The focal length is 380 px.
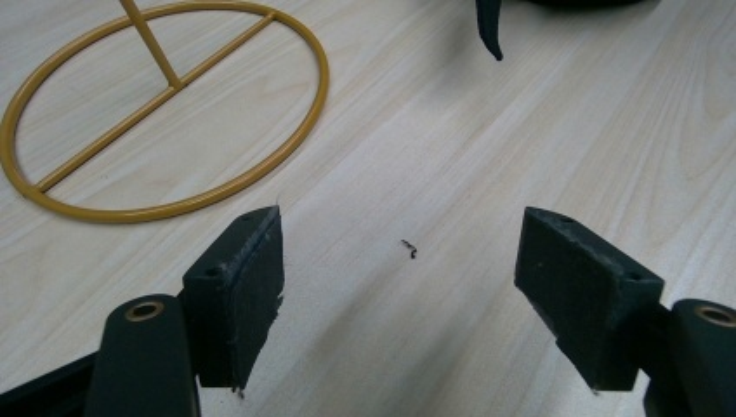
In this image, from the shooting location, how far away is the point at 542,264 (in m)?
0.09

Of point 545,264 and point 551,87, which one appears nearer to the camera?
point 545,264

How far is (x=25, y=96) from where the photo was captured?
0.20 metres

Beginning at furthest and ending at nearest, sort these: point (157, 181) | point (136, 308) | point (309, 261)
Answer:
point (157, 181), point (309, 261), point (136, 308)

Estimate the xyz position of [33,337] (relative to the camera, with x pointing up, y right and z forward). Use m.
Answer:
(-0.046, -0.118, 0.132)

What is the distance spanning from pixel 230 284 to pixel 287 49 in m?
0.18

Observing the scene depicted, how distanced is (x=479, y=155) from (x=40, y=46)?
26.1 cm

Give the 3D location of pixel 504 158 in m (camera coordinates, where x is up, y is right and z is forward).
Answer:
(0.022, 0.060, 0.167)

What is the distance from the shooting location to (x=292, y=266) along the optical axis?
0.14m

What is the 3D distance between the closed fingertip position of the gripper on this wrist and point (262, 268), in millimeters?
45

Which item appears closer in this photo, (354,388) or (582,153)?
(354,388)

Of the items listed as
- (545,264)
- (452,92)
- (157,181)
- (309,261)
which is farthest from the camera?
(452,92)

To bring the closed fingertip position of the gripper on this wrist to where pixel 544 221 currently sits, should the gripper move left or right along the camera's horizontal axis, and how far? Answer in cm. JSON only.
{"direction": "right", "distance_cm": 3.3}

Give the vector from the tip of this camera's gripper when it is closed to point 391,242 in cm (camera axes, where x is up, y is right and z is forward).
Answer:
(-0.6, -0.1, 3.4)

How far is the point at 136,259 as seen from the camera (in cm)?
14.7

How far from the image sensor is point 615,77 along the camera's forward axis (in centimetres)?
19.3

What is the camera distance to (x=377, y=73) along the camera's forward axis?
7.82 inches

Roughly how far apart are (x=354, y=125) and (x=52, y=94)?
164 mm

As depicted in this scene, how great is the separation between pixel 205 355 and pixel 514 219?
122 mm

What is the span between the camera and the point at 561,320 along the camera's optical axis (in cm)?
8.3

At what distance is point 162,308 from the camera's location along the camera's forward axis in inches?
2.56

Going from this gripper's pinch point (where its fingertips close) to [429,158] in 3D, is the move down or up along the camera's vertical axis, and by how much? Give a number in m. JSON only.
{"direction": "up", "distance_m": 0.030}

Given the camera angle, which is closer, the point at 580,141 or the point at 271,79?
the point at 580,141

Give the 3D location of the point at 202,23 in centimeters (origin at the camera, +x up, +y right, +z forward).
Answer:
(11.3, -10.1, 22.8)

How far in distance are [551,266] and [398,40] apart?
16.8 cm

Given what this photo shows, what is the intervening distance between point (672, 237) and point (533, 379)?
0.08m

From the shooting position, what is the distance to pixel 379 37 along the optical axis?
0.705ft
